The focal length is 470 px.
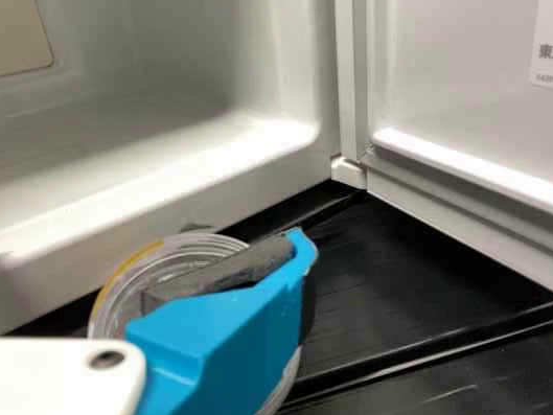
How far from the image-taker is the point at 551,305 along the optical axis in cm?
25.0

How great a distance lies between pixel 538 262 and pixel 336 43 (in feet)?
0.522

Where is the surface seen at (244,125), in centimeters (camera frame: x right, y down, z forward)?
(-2.5, -6.3, 35.7)

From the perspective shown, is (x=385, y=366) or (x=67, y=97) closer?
(x=385, y=366)

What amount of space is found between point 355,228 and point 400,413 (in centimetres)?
14.8

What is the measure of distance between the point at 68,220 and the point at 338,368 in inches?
6.27

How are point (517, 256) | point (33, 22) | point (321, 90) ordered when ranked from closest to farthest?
point (517, 256)
point (321, 90)
point (33, 22)

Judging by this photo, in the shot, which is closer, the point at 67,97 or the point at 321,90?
the point at 321,90

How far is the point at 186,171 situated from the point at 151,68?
228 millimetres

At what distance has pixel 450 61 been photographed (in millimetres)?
215

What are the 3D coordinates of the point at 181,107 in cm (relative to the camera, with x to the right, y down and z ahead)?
(-8.4, -8.9, 41.1)

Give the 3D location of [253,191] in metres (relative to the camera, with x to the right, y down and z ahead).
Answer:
(-0.014, -0.010, 0.291)

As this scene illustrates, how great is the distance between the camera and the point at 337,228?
33.8 centimetres

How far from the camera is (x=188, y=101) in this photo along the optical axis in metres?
0.419

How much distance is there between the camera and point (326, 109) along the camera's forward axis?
299mm

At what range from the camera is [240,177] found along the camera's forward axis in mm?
283

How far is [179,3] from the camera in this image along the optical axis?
383mm

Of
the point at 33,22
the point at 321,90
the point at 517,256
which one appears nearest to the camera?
the point at 517,256

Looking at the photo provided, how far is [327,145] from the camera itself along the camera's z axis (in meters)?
0.312

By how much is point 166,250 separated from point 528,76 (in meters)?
0.192

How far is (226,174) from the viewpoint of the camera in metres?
0.278

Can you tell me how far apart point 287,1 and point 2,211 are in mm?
208

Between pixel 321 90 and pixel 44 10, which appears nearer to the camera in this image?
pixel 321 90
